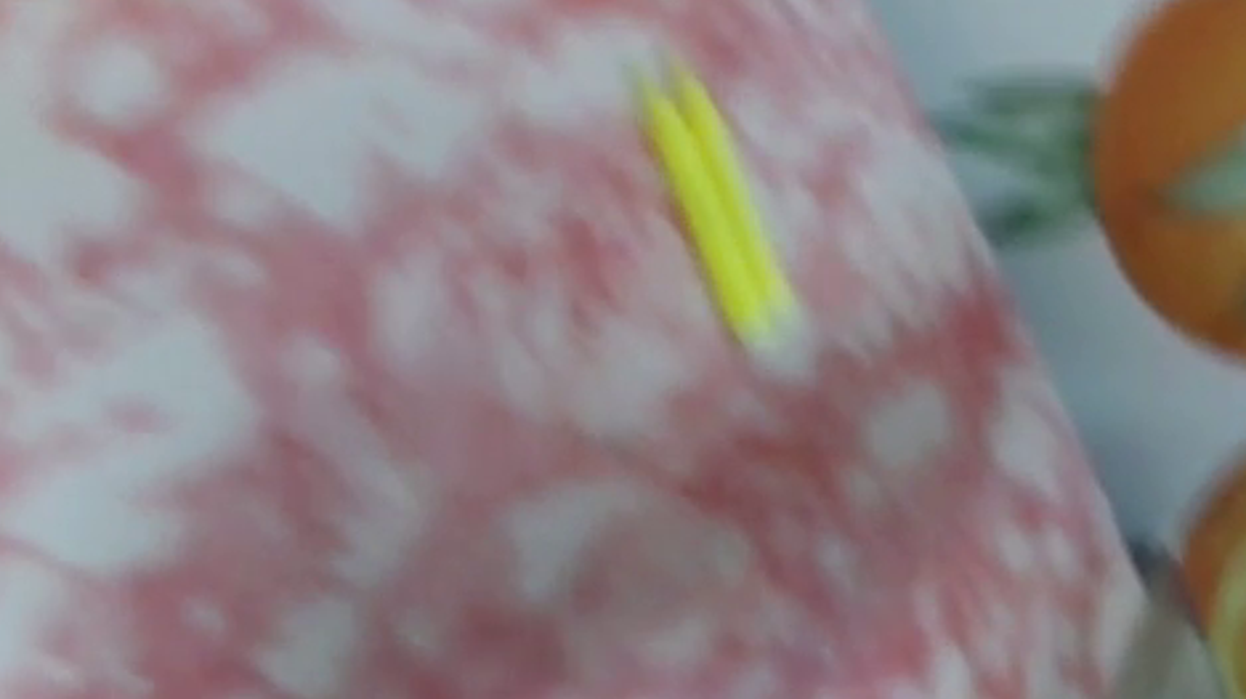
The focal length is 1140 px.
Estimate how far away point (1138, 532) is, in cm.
75.9
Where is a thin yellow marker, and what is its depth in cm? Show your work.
Location: (715, 245)
Opposite edges: (650, 81), (755, 340)
Apparent size = sqrt((755 - 650)^2 + (340 - 81)^2) = 279 px
Actual size ≈ 11.6 cm
Distance from the camera = focal length * actual size / apparent size = 1140 * 11.6 / 279 = 47.4 cm
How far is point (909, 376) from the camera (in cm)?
55.8
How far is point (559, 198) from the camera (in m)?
0.41
